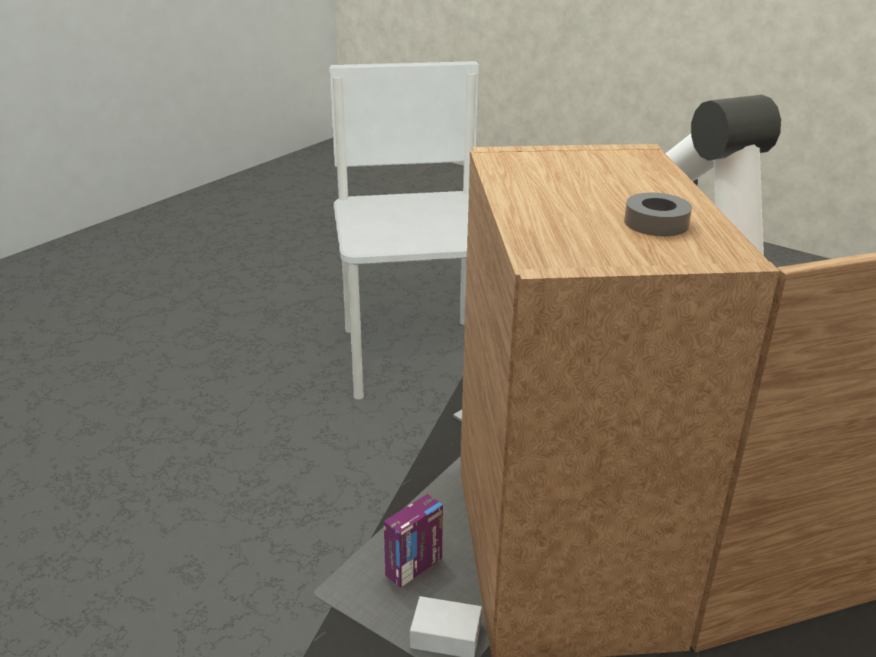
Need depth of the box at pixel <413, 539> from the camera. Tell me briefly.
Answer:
Around 1.01 m.
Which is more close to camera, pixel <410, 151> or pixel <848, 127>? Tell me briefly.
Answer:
I'd say pixel <410, 151>.
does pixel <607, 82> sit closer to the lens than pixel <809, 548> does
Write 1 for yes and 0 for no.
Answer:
0
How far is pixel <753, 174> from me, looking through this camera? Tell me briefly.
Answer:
Somewhere near 1.07 m.
